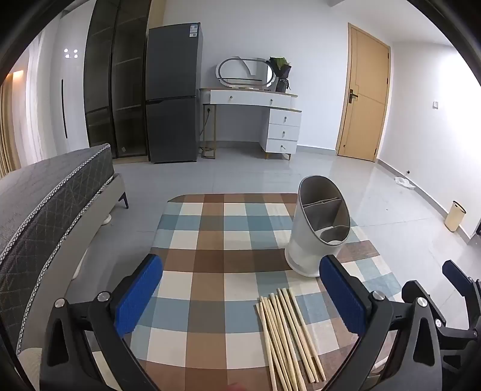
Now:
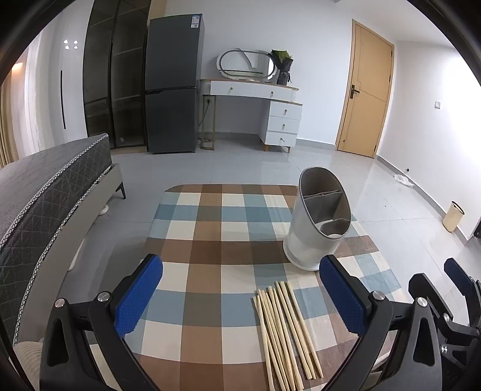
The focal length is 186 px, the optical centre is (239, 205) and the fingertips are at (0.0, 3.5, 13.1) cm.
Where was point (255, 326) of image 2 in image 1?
[259, 331]
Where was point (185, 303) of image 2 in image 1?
[190, 311]
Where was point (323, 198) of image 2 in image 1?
[323, 206]
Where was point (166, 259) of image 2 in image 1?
[170, 268]
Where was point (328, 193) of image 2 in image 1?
[327, 200]
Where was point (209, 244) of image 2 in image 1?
[212, 253]
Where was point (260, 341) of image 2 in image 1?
[263, 347]
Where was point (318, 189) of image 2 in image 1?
[317, 197]
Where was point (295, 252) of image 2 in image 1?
[297, 259]
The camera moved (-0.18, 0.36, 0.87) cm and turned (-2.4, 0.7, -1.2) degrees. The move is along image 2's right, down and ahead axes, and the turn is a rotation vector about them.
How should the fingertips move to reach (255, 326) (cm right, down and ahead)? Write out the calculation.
Same point in image 1: (259, 331)
Lens distortion: too large to triangulate
Depth ≈ 24.5 cm
Right of the camera ≈ 2.5 cm
Down from the camera ≈ 18.8 cm
From the fingertips = (right, down, depth) − fingertips = (2.5, 18.8, 24.5) − (0.0, 3.5, 13.1) = (2.5, 15.3, 11.4) cm
If I closed now, would that point be between the fingertips? no
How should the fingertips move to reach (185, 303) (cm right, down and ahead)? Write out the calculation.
Same point in image 1: (190, 311)
Lens distortion: too large to triangulate
Depth ≈ 26.6 cm
Right of the camera ≈ -8.9 cm
Down from the camera ≈ 16.2 cm
From the fingertips = (right, down, depth) − fingertips = (-8.9, 16.2, 26.6) − (0.0, 3.5, 13.1) = (-8.9, 12.7, 13.5) cm
If I closed now, would that point be between the fingertips? no
